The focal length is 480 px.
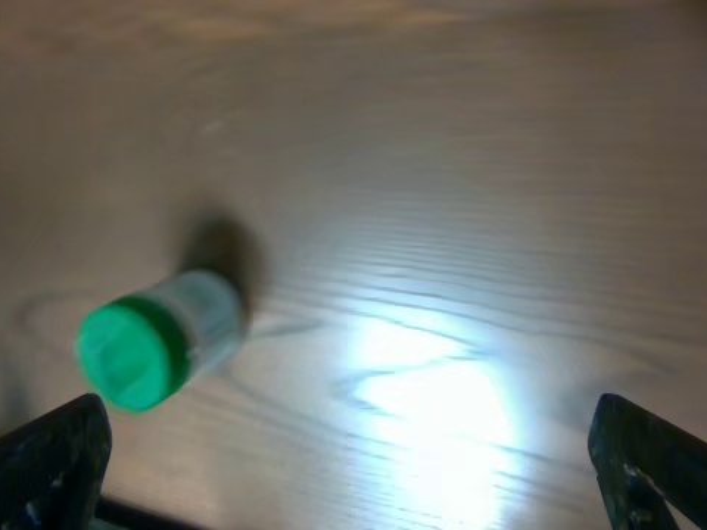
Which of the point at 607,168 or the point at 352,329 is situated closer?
the point at 607,168

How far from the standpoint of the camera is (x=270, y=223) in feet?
1.015

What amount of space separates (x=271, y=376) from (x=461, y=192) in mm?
182

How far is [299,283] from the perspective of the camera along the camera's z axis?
313mm

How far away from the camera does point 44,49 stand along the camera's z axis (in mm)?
335

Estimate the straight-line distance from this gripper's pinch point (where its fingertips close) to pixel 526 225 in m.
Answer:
0.199

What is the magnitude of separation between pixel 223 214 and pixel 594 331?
23.7cm

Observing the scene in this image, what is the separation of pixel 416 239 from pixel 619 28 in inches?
5.62

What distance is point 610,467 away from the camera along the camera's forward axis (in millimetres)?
87

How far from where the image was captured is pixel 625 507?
0.082m

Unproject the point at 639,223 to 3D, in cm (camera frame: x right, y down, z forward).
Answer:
(14.5, -2.1, 24.3)

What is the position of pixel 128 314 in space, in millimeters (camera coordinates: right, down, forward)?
(-124, 27, 260)

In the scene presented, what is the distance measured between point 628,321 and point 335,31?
8.87 inches

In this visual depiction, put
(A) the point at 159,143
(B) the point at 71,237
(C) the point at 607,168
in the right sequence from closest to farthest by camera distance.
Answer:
(C) the point at 607,168
(A) the point at 159,143
(B) the point at 71,237

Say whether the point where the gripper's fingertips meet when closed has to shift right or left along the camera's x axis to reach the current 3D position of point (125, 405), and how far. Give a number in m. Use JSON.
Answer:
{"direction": "left", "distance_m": 0.126}

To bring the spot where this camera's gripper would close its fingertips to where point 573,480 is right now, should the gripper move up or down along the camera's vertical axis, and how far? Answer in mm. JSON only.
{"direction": "down", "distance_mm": 93}

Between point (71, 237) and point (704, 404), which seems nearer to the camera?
point (704, 404)

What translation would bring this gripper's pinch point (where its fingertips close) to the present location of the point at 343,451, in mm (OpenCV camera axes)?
(-5, 95, 238)

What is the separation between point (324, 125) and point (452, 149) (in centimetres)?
7.7

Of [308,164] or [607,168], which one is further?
[308,164]

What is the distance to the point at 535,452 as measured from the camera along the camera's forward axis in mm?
288

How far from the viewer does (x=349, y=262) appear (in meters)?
0.298

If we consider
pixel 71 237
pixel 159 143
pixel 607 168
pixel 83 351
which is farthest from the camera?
pixel 71 237

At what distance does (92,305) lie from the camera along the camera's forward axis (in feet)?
1.242

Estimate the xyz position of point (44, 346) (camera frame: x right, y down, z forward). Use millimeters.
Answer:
(-270, 71, 409)

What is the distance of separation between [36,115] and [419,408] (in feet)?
1.149

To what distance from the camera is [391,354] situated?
0.304m
